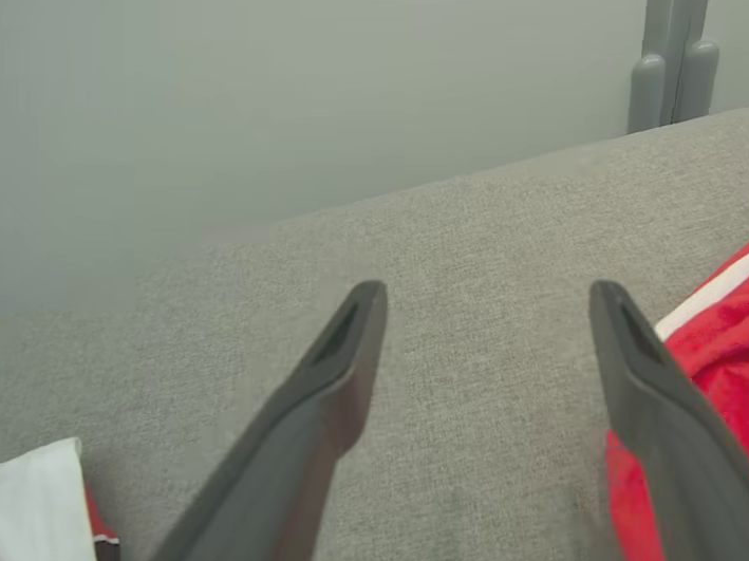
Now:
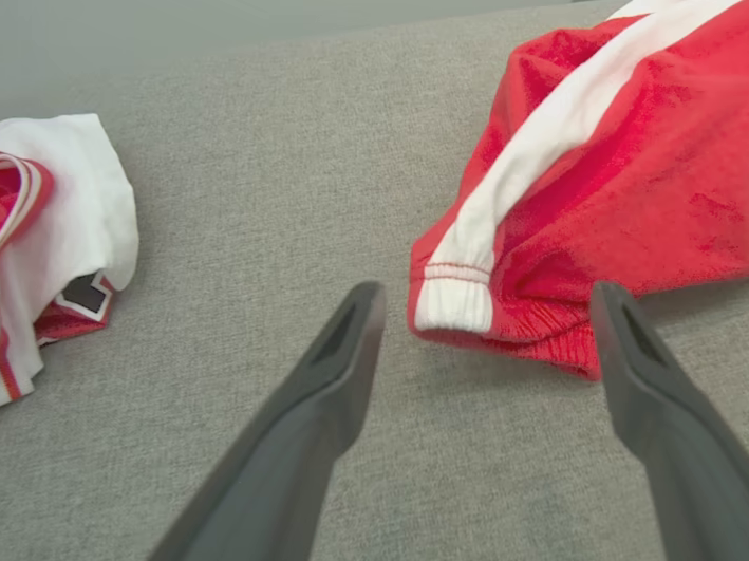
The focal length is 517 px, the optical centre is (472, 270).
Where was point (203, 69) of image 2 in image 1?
[212, 296]
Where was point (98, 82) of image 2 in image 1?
[101, 309]
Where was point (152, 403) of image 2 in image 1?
out of view
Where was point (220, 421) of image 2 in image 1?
out of view
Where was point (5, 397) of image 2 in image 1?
out of view
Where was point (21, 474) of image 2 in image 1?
out of view
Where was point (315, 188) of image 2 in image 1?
[341, 559]
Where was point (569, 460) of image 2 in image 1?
out of view
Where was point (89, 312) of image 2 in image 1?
out of view
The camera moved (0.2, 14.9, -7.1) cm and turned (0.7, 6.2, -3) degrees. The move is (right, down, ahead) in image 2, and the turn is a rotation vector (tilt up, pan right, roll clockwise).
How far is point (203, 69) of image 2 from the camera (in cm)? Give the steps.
Same point in image 1: (212, 296)
Lens distortion: small
With the camera's turn undone = (212, 296) rotated by (-0.7, -6.2, 3) degrees = (136, 288)
Disparity in y = 288 - 69 = 219 px
Pixels from centre = 288 - 270 = 18 px
Depth = (focal length * move down - pixels from centre * move ahead) / disparity = (517 * 14.9 - 18 * (-7.1)) / 219 = (7703.3 - (-127.8)) / 219 = 7831.1 / 219 = 35.8 cm
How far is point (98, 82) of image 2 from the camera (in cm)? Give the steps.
Same point in image 1: (101, 309)
Lens distortion: too large to triangulate
Depth by eye ≈ 36.0 cm
